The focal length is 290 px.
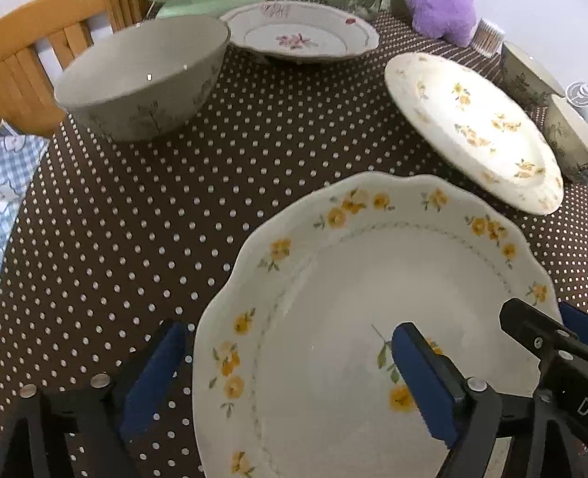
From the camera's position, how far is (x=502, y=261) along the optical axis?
0.139 metres

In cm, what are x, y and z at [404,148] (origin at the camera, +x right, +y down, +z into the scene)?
(8.7, -7.1, 20.4)

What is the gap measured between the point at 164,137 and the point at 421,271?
0.648 ft

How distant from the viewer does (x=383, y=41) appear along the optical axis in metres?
0.302

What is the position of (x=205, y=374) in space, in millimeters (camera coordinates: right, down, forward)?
(-33, 51, 94)

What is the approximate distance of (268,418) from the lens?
11.1 centimetres

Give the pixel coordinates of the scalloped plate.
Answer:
[376, 315]

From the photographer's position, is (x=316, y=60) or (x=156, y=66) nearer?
(x=156, y=66)

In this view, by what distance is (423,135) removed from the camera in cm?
16.7

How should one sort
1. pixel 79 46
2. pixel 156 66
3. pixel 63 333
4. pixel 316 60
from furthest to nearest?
pixel 79 46
pixel 316 60
pixel 156 66
pixel 63 333

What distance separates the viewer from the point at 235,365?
108 millimetres

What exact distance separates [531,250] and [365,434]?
19.6cm

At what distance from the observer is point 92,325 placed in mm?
126

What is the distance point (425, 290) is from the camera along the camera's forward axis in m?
0.145

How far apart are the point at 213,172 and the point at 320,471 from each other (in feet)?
0.603

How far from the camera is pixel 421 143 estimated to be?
0.210 metres

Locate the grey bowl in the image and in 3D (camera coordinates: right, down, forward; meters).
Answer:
(145, 78), at (-0.117, -0.128, 0.177)

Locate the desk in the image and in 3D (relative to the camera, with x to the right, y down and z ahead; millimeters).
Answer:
(122, 222), at (-108, -11, 157)

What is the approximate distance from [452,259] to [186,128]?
0.205 metres

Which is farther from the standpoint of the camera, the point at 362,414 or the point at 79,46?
the point at 79,46
